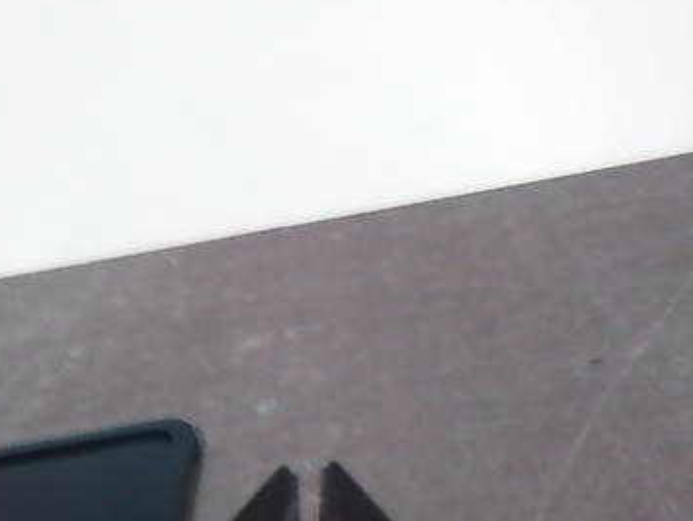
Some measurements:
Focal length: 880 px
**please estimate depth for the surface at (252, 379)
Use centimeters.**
The surface at (252, 379) sits about 53.2 centimeters away.

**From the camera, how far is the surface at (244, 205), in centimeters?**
I'd say 74.2 centimeters.

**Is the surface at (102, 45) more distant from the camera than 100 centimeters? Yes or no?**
no

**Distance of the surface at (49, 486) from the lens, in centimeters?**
Looks like 45.8 centimeters.

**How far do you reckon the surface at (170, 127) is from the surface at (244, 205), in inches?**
approx 3.5 inches

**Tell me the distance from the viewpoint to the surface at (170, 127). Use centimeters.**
Close to 71.0 centimeters.

